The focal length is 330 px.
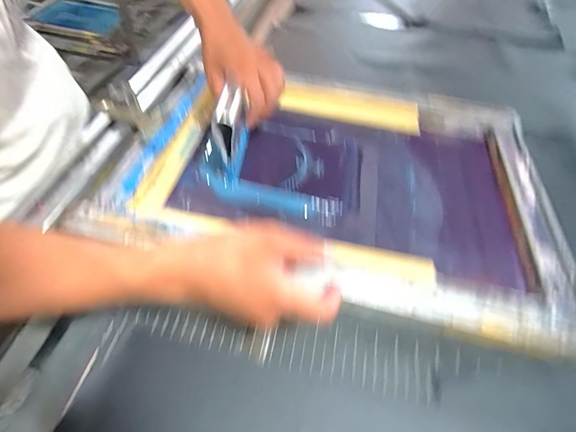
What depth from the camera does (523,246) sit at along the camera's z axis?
0.409 m

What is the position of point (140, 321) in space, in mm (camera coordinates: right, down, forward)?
(-150, 107, 324)

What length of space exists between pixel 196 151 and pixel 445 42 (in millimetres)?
671

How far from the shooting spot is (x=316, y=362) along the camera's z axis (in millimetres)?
320

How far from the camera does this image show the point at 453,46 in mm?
779

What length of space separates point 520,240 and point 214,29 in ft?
1.520

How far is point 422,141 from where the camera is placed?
55.5cm

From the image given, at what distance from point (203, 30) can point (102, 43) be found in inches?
68.88

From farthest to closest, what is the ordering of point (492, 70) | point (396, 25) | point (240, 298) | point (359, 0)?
point (359, 0) → point (396, 25) → point (492, 70) → point (240, 298)

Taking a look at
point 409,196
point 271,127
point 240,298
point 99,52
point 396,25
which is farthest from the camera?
point 99,52

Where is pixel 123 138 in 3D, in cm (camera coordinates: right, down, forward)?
(-23.3, -10.9, 45.0)

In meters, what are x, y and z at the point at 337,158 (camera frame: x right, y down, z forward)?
(0.074, -0.087, 0.498)

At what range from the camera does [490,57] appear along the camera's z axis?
79.1 centimetres

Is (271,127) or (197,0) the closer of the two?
(197,0)

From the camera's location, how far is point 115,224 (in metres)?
0.360

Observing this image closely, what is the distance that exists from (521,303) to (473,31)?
0.859 meters

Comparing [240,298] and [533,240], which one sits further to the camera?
[533,240]

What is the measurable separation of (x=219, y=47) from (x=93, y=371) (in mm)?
383

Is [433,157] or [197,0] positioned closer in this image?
[197,0]

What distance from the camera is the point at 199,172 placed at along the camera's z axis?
456 mm

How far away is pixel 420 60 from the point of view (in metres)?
0.768

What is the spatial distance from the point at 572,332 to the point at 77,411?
1.510 ft

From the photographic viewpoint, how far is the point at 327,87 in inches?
22.46
